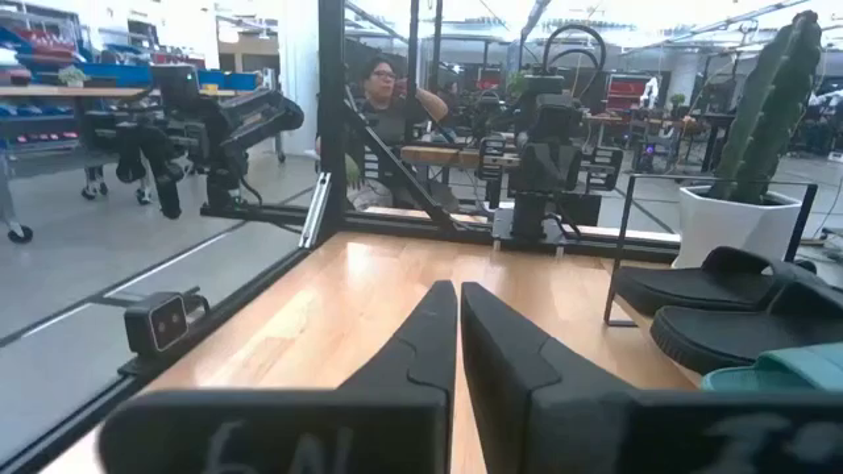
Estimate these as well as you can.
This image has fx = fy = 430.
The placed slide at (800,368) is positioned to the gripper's right.
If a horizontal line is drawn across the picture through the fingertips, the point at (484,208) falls above it.
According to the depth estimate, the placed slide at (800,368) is 27 cm from the camera.
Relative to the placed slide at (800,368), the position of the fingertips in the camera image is higher.
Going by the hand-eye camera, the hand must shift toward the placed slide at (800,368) down.
